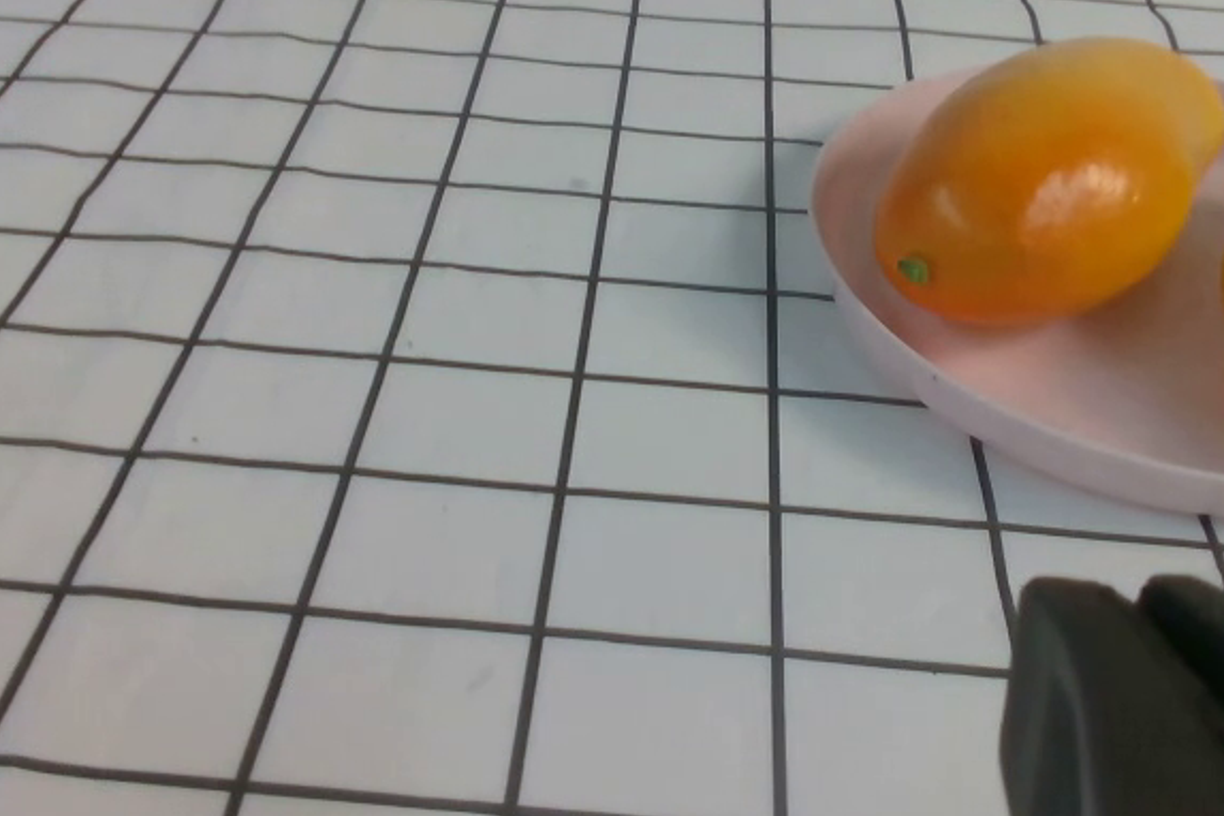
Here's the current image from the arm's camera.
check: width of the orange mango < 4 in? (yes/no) yes
